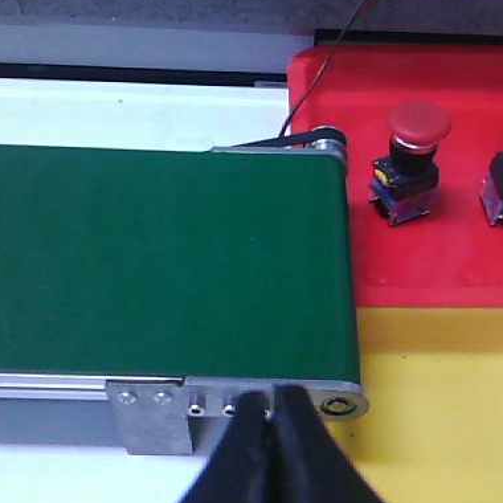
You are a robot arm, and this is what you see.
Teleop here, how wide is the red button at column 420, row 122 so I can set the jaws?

3.5cm

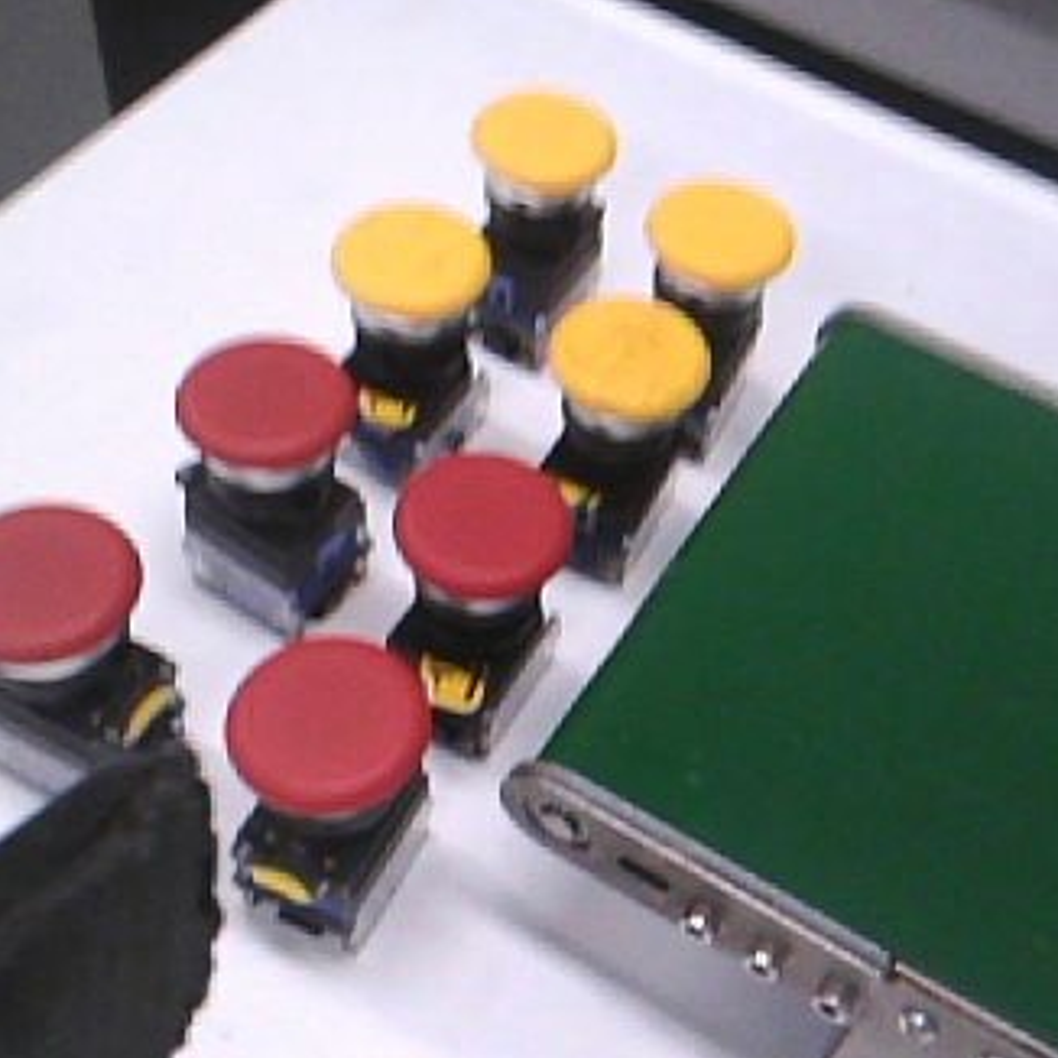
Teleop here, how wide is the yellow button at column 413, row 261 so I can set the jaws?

3.8cm

